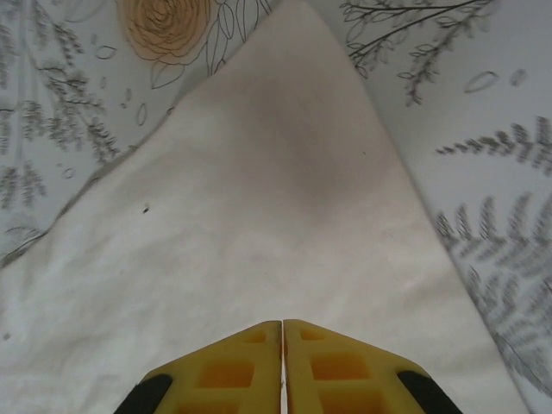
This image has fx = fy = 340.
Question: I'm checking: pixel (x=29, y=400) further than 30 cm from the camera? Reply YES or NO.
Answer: NO.

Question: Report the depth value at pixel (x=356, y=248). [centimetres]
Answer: Approximately 12.0 cm.

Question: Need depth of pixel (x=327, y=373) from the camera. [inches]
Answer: Roughly 2.8 in from the viewpoint.

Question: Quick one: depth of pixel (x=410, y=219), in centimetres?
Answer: I'd say 11.2 cm.

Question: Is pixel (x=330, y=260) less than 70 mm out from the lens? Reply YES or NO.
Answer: NO.

